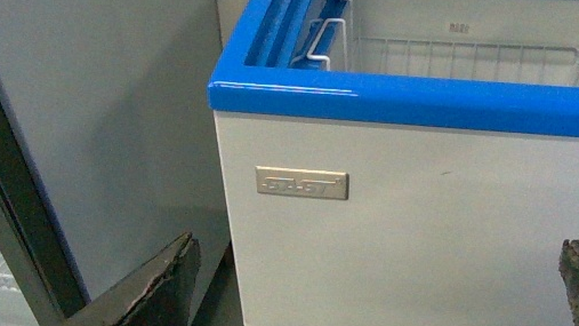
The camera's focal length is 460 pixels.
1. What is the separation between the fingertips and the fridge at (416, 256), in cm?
29.0 cm
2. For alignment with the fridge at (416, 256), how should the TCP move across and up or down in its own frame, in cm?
right 5.6 cm; down 19.2 cm
